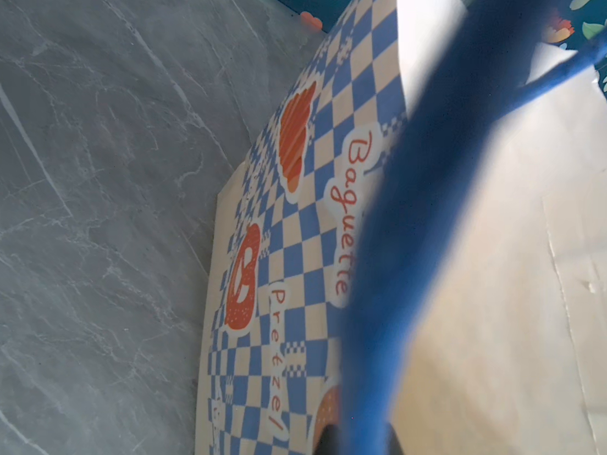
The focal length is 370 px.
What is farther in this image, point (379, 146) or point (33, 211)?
point (33, 211)

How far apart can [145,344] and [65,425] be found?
0.216 feet

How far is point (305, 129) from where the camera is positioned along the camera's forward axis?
14.8 centimetres

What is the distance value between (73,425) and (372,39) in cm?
31.0

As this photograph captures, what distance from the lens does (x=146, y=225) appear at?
344 mm

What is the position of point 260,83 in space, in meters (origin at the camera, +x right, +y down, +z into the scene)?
(-0.044, -0.153, 0.437)

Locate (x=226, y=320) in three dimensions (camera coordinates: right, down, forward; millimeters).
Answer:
(-40, 48, 212)

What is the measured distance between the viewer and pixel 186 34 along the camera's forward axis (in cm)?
41.7

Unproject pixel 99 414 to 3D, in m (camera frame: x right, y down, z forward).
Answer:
(-0.143, 0.127, 0.295)

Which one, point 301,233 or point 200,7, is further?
point 200,7

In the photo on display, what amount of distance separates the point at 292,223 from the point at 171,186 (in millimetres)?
247

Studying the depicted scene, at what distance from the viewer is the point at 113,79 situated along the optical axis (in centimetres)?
37.1

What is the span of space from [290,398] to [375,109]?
0.294 ft

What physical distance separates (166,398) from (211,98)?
10.52 inches

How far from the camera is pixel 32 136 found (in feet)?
1.090

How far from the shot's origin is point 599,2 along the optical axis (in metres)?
0.392

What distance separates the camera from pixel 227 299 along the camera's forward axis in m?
0.218

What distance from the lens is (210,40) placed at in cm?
42.7

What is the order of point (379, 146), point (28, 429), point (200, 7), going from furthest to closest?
1. point (200, 7)
2. point (28, 429)
3. point (379, 146)

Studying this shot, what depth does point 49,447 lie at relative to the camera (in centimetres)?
28.0

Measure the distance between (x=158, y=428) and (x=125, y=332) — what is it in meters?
0.073

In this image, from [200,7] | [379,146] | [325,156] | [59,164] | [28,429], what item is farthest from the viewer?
[200,7]
